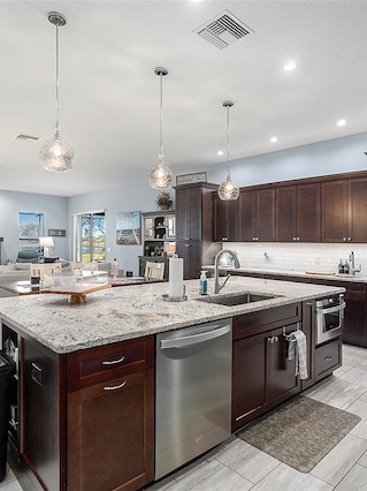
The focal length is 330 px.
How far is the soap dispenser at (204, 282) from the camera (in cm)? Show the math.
Edge pixels: (203, 270), (203, 295)
Actual size ≈ 22.3 cm
Size in the image = 295 − 270 = 25 px
Depth = focal length × actual size ÷ size in the image = 330 × 22.3 ÷ 25 = 294.4 cm
